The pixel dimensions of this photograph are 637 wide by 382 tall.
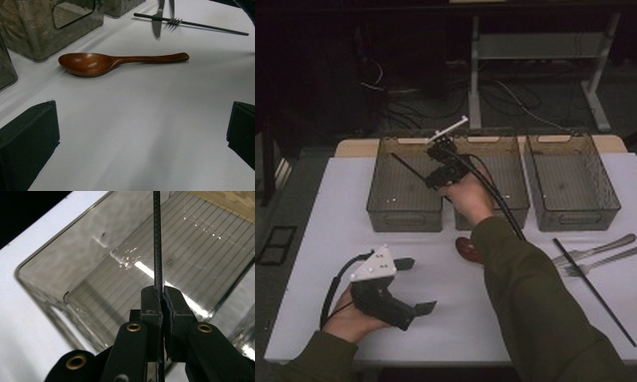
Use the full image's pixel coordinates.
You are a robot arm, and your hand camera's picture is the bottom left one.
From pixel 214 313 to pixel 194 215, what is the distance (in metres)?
0.141

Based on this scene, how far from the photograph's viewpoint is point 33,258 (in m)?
0.172

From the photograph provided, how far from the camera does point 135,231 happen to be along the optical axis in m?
0.248

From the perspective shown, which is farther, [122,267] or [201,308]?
[122,267]

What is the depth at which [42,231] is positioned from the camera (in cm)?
29.8

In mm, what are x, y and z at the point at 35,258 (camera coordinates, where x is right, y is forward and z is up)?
(-88, 173, 27)

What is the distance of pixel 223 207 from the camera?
0.231 metres

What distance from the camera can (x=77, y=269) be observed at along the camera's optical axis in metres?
0.223

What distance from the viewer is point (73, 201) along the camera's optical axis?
1.015 ft

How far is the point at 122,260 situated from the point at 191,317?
177 millimetres

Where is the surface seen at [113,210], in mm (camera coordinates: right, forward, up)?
(-16, 205, 89)

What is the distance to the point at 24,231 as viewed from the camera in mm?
308

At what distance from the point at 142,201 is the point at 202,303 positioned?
15.2 centimetres

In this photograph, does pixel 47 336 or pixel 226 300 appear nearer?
pixel 226 300

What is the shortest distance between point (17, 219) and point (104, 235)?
20.8 centimetres

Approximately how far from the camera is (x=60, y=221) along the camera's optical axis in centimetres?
29.8

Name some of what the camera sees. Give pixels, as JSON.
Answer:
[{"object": "chopstick", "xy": [156, 239]}]

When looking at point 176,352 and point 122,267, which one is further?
point 122,267
